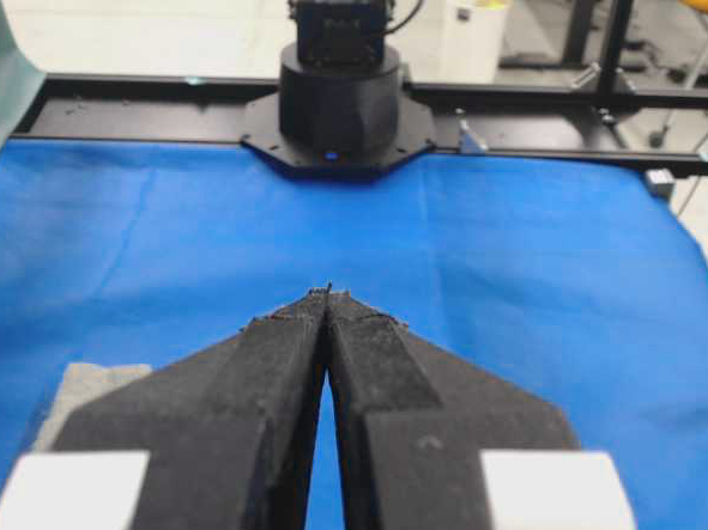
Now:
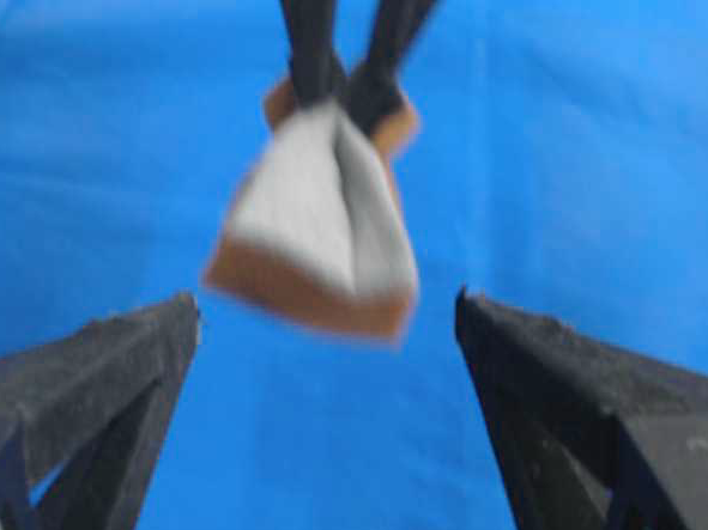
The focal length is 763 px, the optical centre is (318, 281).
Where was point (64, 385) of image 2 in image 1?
on the gripper
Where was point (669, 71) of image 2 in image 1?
[573, 275]
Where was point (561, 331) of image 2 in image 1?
on the gripper
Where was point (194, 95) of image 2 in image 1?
[226, 324]
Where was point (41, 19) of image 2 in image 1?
[112, 289]
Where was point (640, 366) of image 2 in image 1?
on the gripper
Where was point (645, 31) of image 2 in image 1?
[551, 253]
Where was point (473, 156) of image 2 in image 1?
[435, 342]
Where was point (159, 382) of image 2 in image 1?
on the gripper
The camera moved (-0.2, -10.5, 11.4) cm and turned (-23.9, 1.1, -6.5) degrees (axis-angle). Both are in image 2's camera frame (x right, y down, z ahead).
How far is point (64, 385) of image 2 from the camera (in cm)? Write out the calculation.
In image 1: it moves with the camera, so can't triangulate
Depth: about 10.4 cm
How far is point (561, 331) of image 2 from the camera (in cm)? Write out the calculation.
In image 1: it moves with the camera, so can't triangulate
Depth: about 13.0 cm
